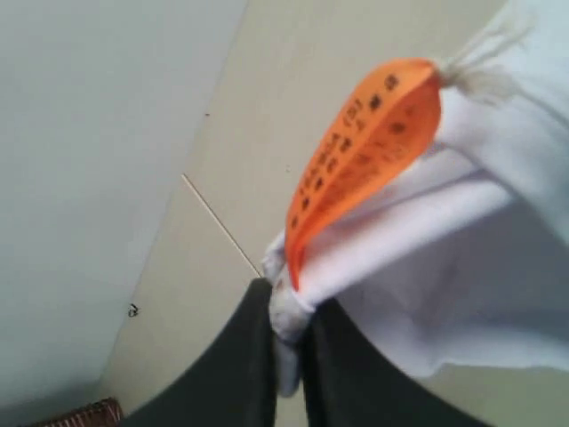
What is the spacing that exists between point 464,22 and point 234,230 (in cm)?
42.9

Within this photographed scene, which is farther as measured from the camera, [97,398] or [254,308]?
[97,398]

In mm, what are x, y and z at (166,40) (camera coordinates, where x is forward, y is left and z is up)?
(601, 158, 209)

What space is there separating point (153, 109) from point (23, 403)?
705 mm

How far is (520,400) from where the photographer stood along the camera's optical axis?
1.337ft

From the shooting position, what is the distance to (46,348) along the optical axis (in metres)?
0.850

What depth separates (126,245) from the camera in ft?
2.665

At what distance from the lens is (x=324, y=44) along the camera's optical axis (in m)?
0.558

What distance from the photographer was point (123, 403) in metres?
0.983

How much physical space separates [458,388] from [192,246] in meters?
0.480

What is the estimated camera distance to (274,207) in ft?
2.064

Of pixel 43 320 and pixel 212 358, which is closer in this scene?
pixel 212 358

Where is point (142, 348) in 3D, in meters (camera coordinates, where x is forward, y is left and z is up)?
(0.914, 0.290, -0.320)

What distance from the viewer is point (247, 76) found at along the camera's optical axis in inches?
26.01

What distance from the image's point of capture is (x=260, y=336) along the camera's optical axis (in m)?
0.085

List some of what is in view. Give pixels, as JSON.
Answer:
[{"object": "orange tag", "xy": [364, 151]}]

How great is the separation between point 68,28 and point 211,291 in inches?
17.39

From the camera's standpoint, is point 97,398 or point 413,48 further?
point 97,398
